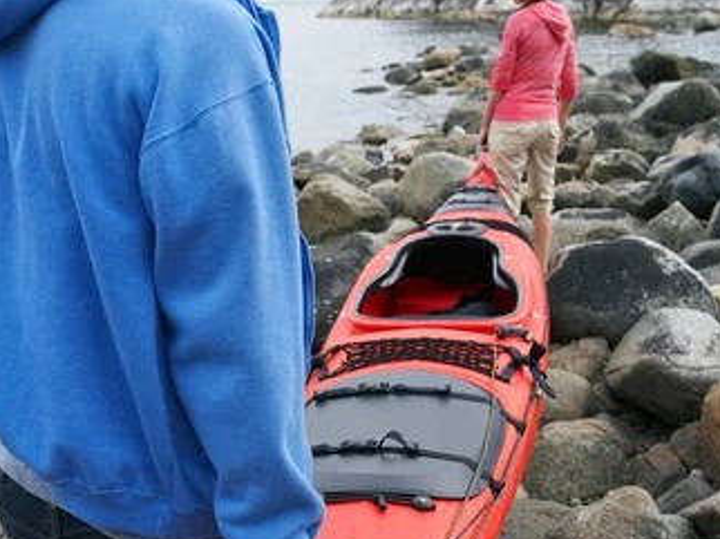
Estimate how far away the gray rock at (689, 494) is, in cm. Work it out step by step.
Edge pixels: (659, 510), (706, 479)
True span ≈ 22.4 cm
Apparent span = √((706 - 659)² + (510 - 479)²) = 56 px
Focal length ≈ 1010 px
Depth = focal length · true span / apparent span = 1010 · 22.4 / 56 = 404.0 cm
